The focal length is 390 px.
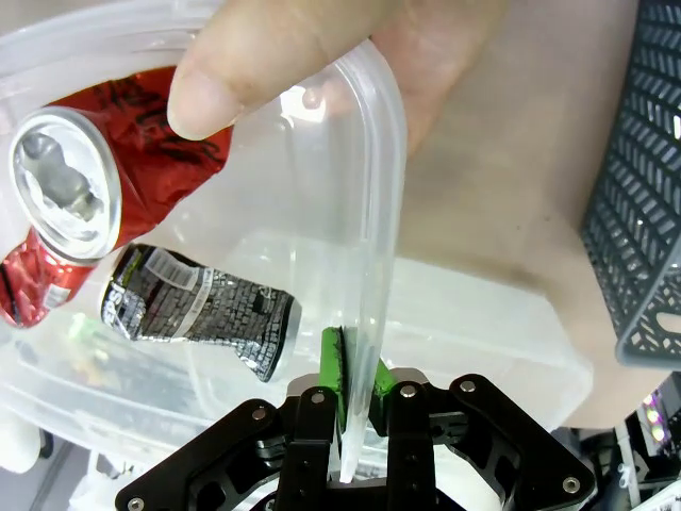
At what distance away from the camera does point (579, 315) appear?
0.330m

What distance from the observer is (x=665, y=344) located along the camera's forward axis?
203 mm

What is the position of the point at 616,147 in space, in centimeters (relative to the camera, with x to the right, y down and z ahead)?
(19.4, -8.2, 21.5)

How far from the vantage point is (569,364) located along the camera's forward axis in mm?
239

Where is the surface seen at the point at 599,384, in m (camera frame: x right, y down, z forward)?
(0.320, 0.151, 0.387)

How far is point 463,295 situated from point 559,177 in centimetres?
12.0

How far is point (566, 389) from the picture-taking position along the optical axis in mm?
269

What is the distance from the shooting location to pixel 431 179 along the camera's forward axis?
0.279m

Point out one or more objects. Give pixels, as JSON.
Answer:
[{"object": "dark-labelled bottle", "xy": [202, 309]}, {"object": "red can", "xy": [86, 201]}]

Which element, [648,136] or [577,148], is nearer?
[648,136]

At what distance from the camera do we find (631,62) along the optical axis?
0.182 m

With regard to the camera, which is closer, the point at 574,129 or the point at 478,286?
the point at 574,129

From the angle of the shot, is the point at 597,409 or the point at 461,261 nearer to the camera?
the point at 461,261

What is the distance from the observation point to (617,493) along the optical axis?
1112mm

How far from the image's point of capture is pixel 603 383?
1.266 feet

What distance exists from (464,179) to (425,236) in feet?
0.194

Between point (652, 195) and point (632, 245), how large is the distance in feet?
0.118

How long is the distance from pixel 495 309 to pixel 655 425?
1966 mm
